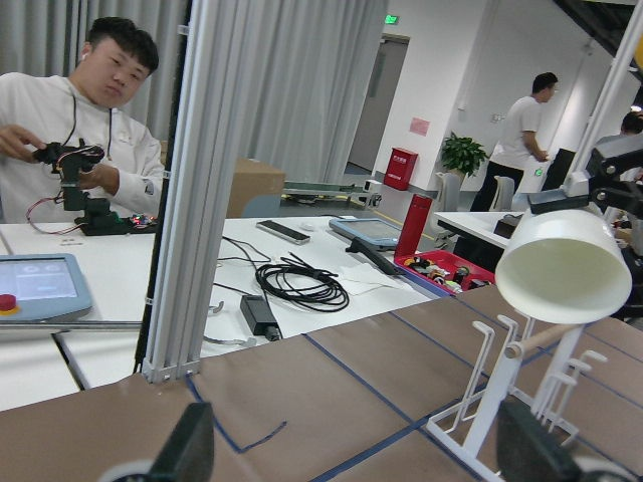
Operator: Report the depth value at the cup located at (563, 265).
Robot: Looks like 37.2 cm.
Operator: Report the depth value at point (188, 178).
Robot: Looks like 49.0 cm.
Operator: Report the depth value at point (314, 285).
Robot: Looks like 116.0 cm.
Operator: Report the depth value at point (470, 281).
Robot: Looks like 140.5 cm.
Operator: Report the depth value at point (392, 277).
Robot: Looks like 134.4 cm.
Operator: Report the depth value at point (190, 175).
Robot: Looks like 49.0 cm.
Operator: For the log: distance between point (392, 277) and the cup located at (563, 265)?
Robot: My estimate is 97.6 cm.
